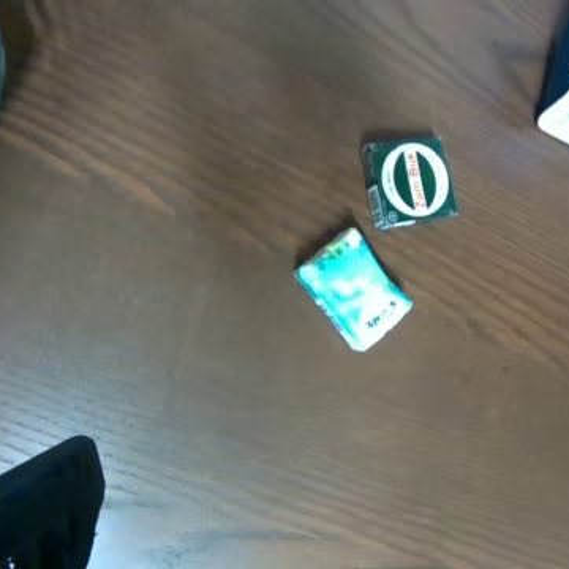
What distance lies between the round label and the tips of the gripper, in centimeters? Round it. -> 32
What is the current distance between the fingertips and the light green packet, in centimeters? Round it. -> 27
